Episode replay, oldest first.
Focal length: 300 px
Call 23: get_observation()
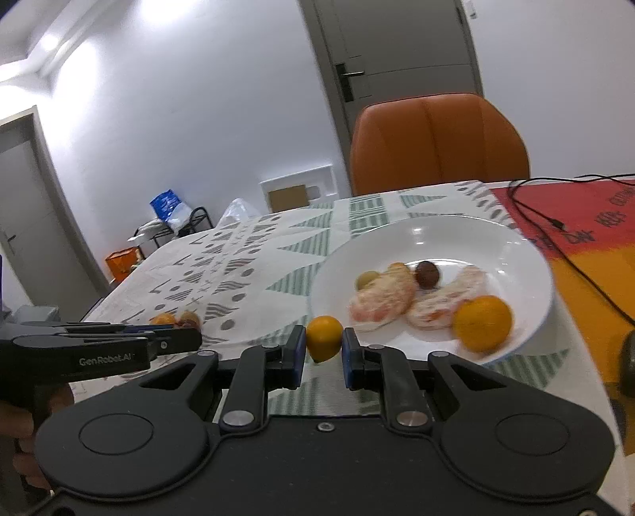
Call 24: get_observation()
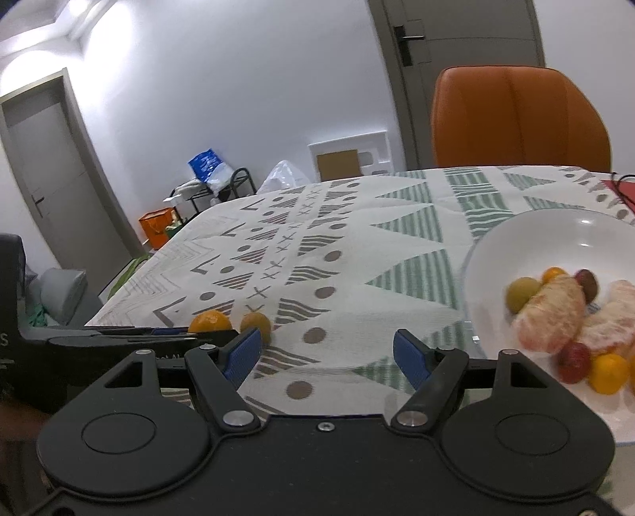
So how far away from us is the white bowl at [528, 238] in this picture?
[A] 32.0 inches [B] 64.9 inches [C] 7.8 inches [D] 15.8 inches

[C]

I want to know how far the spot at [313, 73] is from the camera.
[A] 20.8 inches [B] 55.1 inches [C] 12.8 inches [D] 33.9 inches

[B]

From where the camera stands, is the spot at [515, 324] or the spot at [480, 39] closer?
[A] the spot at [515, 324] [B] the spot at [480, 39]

[A]

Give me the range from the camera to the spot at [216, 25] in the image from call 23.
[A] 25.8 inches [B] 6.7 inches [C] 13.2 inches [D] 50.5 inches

[D]

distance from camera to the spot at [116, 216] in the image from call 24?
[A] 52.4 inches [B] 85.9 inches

[B]

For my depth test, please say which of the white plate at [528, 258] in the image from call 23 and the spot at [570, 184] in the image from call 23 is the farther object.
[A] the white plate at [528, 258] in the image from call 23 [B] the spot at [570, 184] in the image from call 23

[B]

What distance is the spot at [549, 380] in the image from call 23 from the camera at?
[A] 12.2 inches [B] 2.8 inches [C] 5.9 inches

[C]

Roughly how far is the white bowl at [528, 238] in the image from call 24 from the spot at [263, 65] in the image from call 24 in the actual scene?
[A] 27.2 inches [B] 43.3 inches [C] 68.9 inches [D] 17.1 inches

[C]

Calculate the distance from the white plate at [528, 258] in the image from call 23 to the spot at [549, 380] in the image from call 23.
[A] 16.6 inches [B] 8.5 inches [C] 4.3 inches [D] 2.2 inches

[C]

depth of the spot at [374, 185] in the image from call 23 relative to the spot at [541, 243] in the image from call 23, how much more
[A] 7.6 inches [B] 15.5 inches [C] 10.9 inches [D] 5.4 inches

[B]

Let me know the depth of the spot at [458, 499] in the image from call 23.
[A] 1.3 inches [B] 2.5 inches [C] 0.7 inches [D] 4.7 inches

[A]

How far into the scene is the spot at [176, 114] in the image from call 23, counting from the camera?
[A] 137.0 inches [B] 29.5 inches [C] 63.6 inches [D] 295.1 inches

[C]

